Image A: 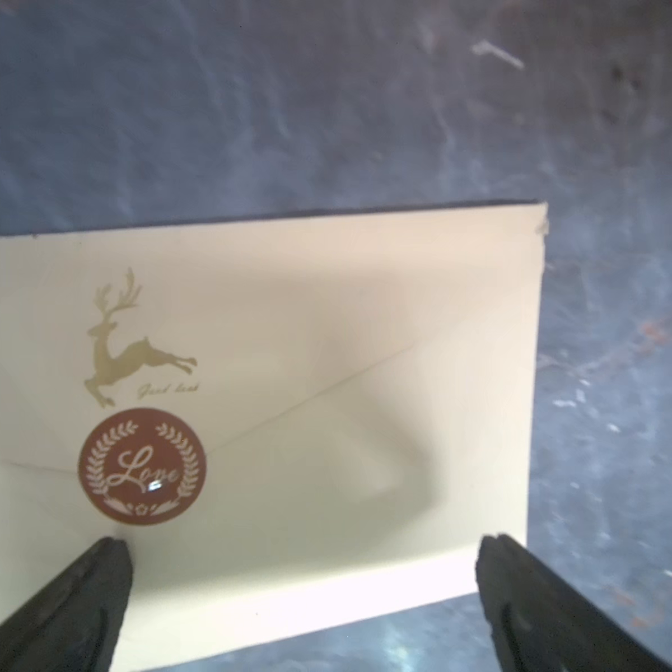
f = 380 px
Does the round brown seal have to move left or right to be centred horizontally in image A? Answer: right
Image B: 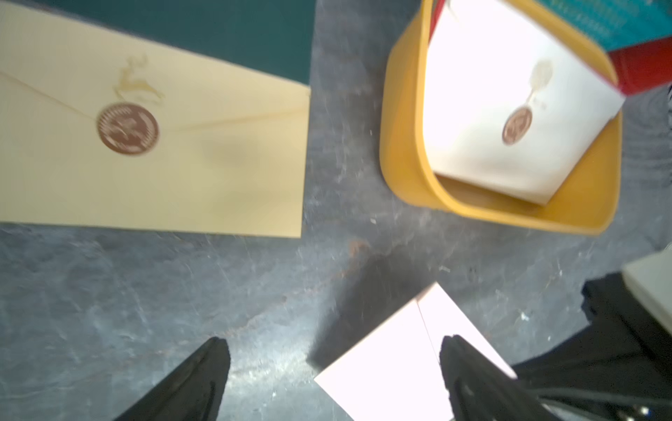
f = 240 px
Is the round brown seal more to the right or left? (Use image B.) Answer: left
